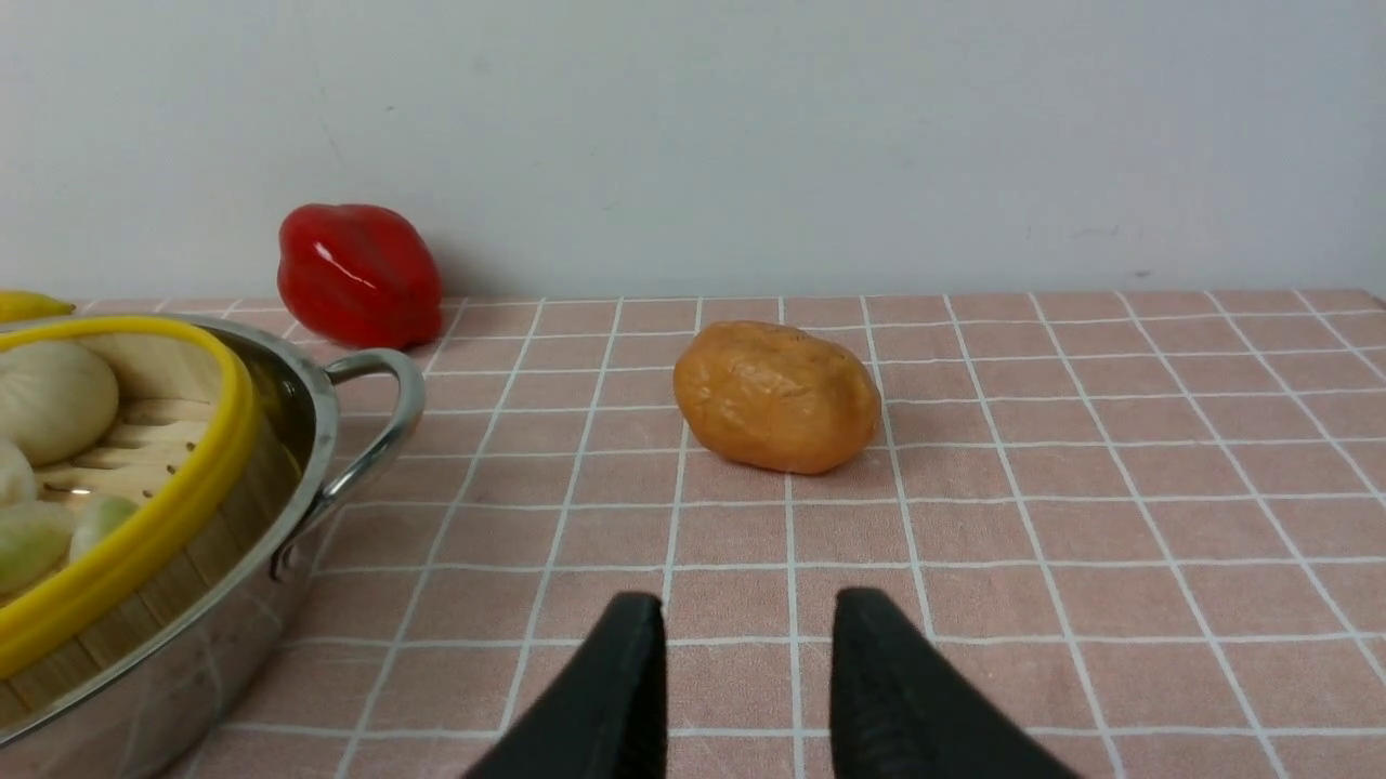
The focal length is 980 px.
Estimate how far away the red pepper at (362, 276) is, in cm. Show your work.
Actual span ≈ 8.5 cm
Edge pixels: (278, 274), (440, 278)
Span in pixels = √((440 - 278)² + (278 - 274)²) = 162 px
Distance = focal length · actual span / span in pixels = 980 · 8.5 / 162 = 51.4 cm
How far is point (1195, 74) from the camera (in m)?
0.506
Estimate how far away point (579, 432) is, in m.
0.467
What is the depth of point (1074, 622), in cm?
34.5
